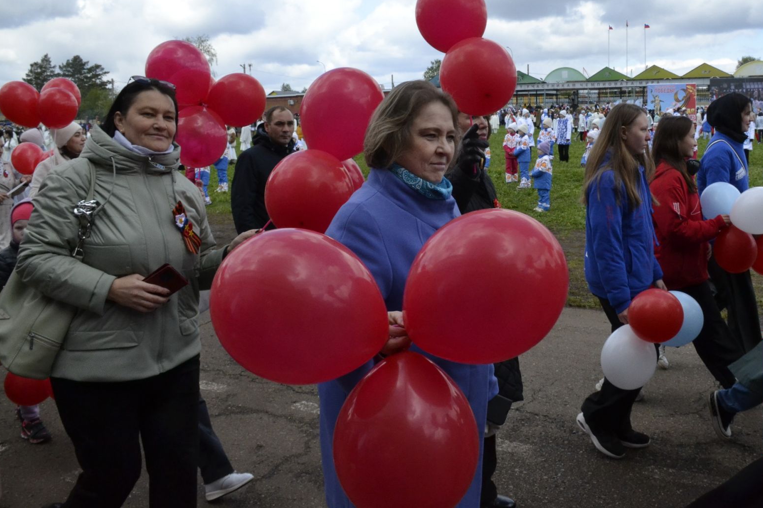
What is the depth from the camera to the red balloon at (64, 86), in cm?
571.9
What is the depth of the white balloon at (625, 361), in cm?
321.1
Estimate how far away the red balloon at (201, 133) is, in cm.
353.1
